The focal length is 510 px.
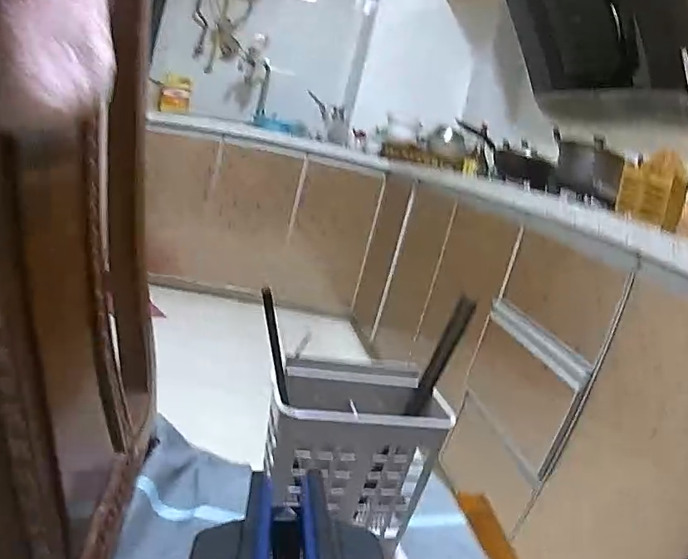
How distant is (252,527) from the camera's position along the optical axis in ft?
0.297

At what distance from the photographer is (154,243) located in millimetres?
2252

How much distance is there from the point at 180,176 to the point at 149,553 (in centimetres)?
202.8

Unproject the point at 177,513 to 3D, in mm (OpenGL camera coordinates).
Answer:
(-153, -216, -420)

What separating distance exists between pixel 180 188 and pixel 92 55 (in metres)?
2.112

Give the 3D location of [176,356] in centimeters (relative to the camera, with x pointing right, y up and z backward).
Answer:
(-57.4, -25.8, -167.1)

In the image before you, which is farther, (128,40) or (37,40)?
(128,40)

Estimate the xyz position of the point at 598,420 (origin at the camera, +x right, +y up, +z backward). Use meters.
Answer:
(0.463, -0.232, -0.809)

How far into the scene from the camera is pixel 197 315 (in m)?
2.082

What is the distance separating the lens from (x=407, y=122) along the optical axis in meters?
2.309

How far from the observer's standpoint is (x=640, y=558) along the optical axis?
2.008 feet

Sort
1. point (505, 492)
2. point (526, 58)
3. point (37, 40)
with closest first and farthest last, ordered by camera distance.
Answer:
1. point (37, 40)
2. point (505, 492)
3. point (526, 58)

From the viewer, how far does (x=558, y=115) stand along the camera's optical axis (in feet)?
6.430

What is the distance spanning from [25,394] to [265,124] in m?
2.285

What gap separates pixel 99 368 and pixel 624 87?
1734mm

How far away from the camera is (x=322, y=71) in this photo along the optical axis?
2611mm

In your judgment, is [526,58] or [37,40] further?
[526,58]

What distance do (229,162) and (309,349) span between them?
90.0 cm

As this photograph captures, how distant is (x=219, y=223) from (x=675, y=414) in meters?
2.002

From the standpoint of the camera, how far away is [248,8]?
2.476 metres

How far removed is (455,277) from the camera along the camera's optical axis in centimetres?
149.9

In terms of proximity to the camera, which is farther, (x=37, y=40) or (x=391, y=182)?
(x=391, y=182)

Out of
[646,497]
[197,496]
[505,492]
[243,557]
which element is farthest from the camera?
[505,492]
